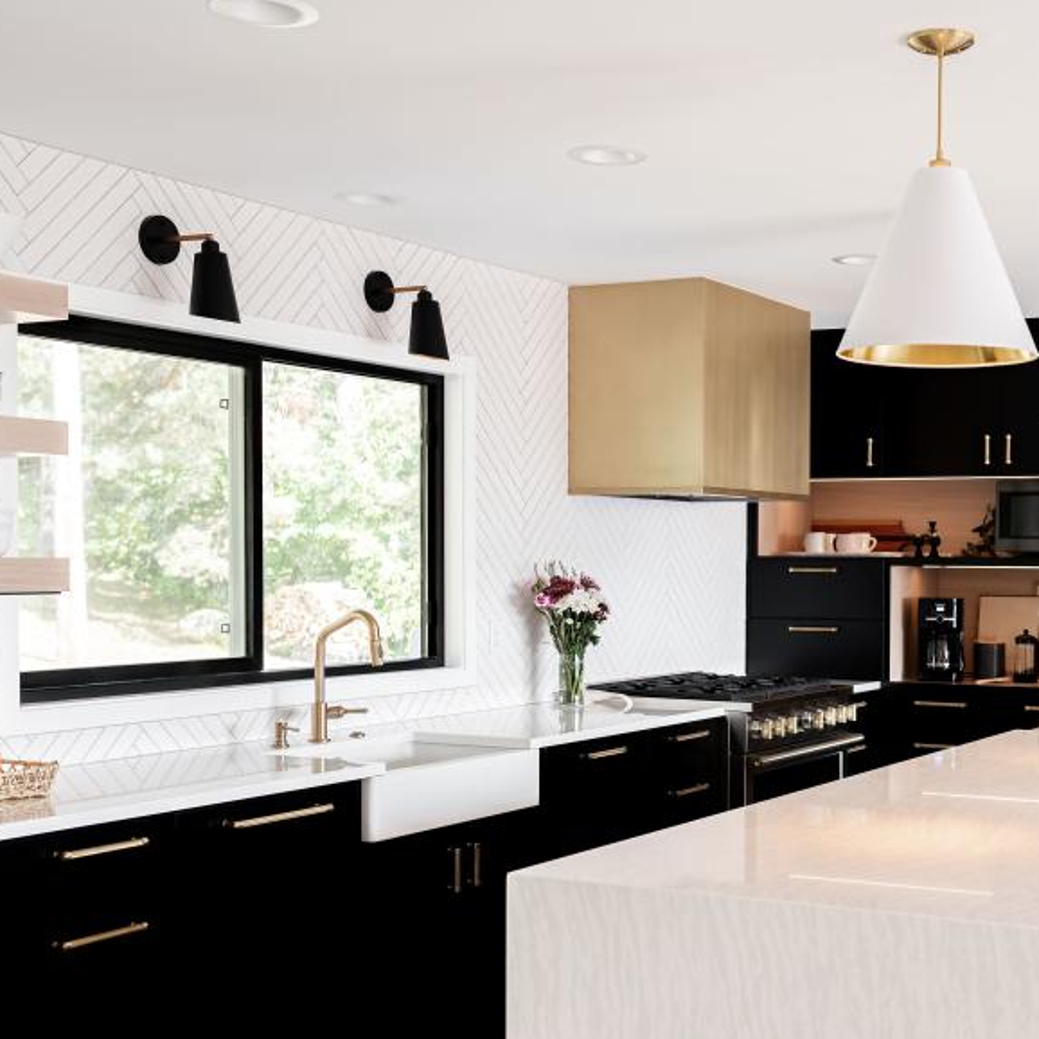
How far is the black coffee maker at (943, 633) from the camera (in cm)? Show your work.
Edge pixels: (940, 597), (941, 680)
Physical size: about 36.3 cm
Size in pixels = sqrt((941 - 940)^2 + (680 - 597)^2) = 83 px
Focal length: about 1600 px
Depth = focal length * physical size / size in pixels = 1600 * 36.3 / 83 = 699.8 cm
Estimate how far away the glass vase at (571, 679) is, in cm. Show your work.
Edge pixels: (571, 653), (570, 706)
Physical size: about 18.8 cm
Size in pixels = sqrt((571 - 570)^2 + (706 - 653)^2) = 53 px
Depth = focal length * physical size / size in pixels = 1600 * 18.8 / 53 = 567.5 cm
